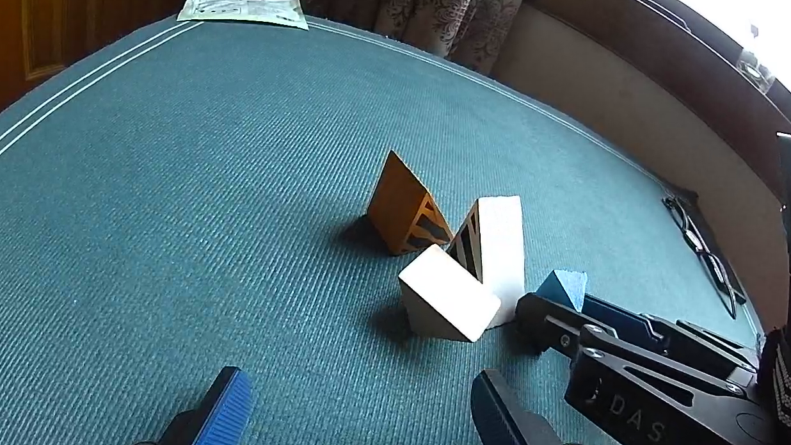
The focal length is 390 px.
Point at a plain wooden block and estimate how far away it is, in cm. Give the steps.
Pixel: (447, 301)
Edges: (404, 269), (480, 336)
Size in pixels = √((480 - 404)² + (336 - 269)²) = 101 px
Actual size ≈ 3.8 cm
Distance = focal length × actual size / size in pixels = 390 × 3.8 / 101 = 14.7 cm
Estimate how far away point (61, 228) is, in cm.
13.9
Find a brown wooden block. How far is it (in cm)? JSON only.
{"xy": [405, 212], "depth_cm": 17.1}
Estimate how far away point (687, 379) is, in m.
0.090
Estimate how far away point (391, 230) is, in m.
0.183
